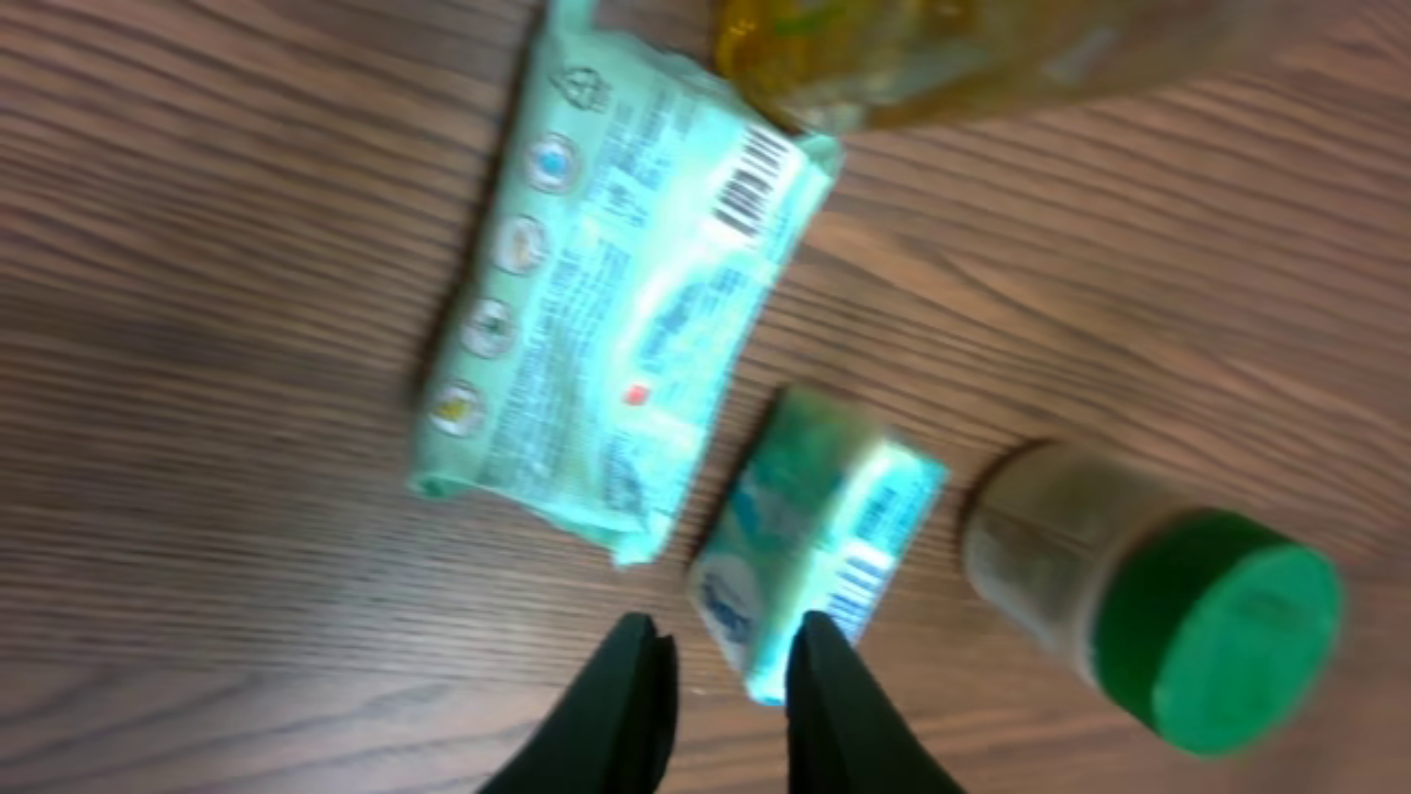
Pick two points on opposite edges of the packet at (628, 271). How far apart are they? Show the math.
Physical size ≈ 11.3 cm
Endpoints: (542, 518), (700, 68)
Size in the image = √((700 − 542)² + (518 − 68)²) = 477 px
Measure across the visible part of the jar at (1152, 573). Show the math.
Physical size ≈ 6.0 cm
Endpoints: (1097, 686), (1190, 498)
Size in the image = √((1190 − 1097)² + (686 − 498)²) = 210 px
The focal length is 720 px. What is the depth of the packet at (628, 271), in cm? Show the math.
Distance from the camera = focal length × physical size / size in the image = 720 × 11.3 / 477 = 17.1 cm
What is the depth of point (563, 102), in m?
0.15
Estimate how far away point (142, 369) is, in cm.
16.4
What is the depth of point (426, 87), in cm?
16.5
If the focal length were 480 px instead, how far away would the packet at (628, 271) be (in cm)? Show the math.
Distance from the camera = focal length × physical size / size in the image = 480 × 11.3 / 477 = 11.4 cm
